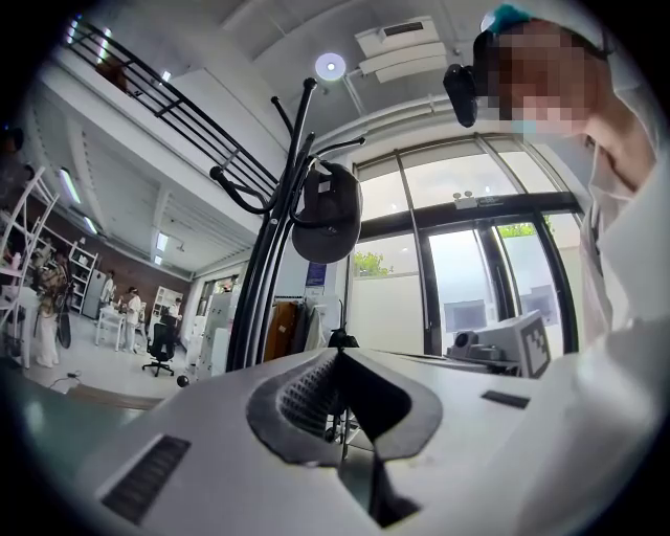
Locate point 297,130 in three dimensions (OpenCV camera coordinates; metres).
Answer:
(-0.063, -0.221, 0.201)

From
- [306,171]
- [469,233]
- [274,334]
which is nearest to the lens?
[306,171]

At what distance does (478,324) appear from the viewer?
3.835 ft

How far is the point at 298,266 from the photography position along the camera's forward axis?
2.142 metres

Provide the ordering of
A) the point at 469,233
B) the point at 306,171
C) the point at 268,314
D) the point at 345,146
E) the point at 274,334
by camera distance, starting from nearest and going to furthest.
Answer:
the point at 268,314 → the point at 306,171 → the point at 345,146 → the point at 274,334 → the point at 469,233

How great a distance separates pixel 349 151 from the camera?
2729 mm

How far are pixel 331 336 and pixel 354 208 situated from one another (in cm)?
125.1

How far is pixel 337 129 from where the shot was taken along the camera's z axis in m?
2.485

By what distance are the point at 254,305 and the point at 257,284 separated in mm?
29

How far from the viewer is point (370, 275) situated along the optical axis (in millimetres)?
1967

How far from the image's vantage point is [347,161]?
2667 millimetres

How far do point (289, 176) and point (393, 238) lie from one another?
1975 millimetres

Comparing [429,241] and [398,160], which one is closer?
[429,241]

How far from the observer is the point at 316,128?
3128mm

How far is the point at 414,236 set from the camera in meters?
1.770

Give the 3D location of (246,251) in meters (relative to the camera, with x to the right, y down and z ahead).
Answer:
(-1.875, -0.353, 2.988)

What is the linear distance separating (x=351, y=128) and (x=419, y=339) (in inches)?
142.70

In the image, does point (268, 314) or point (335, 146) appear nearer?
point (268, 314)

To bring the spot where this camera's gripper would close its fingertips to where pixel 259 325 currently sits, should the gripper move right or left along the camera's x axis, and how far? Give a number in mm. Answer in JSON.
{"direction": "left", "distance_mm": 117}

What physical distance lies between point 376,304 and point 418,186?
1.914 meters

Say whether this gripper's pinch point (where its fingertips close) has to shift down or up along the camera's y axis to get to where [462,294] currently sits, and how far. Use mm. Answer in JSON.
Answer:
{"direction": "down", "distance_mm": 209}

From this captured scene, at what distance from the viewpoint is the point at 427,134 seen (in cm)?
213.5

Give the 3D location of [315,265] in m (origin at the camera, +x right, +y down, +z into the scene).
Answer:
(-0.281, -0.045, 1.999)

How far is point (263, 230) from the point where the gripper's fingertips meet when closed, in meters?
0.221

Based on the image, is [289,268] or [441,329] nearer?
[441,329]

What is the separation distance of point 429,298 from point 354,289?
895 mm

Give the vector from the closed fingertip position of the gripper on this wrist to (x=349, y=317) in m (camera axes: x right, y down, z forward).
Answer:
(0.129, 0.532, 1.733)
